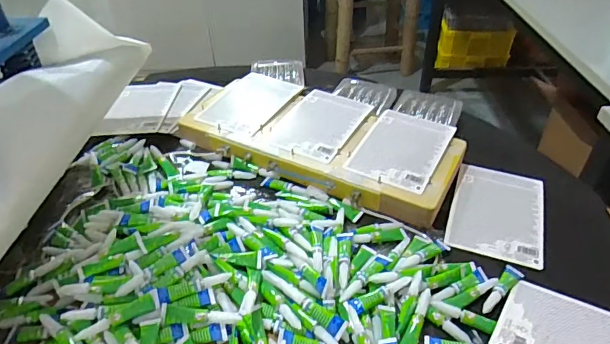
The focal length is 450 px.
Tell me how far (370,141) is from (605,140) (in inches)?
18.63

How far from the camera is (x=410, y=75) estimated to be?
2491 millimetres

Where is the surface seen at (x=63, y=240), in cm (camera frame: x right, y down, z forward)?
(-30.3, 8.6, 56.0)

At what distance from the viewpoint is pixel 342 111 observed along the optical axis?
28.31 inches

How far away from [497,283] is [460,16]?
2137mm

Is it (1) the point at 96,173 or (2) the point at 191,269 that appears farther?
(1) the point at 96,173

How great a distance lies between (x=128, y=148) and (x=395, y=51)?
88.65 inches

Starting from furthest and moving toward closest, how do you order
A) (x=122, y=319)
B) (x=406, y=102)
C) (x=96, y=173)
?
(x=406, y=102) → (x=96, y=173) → (x=122, y=319)

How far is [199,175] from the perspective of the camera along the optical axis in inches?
26.16

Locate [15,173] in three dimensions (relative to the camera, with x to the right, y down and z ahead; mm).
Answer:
(-273, 2, 420)

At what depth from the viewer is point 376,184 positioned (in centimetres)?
59.7

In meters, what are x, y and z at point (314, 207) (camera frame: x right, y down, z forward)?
(0.013, 0.047, 0.599)

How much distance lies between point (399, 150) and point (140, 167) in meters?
0.385

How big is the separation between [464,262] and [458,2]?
2071 millimetres

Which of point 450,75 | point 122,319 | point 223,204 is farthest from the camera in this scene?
point 450,75

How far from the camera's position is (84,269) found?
488 millimetres

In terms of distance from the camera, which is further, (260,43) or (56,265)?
(260,43)

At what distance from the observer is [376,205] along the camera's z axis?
59.2cm

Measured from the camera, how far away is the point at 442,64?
2517mm

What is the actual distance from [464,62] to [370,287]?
2305 mm

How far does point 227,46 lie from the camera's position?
245.6cm

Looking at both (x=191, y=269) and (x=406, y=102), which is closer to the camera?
(x=191, y=269)

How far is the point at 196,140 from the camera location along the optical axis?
0.718 m
